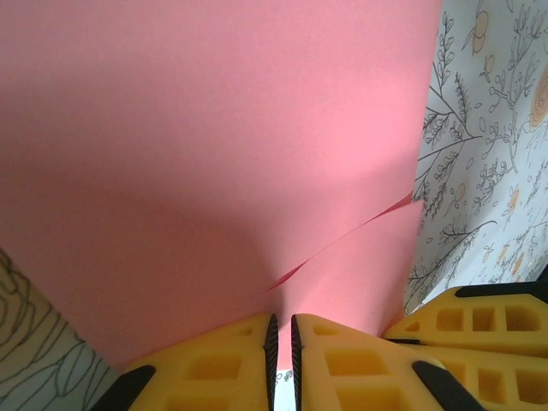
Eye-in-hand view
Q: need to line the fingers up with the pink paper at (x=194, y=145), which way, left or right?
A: Left
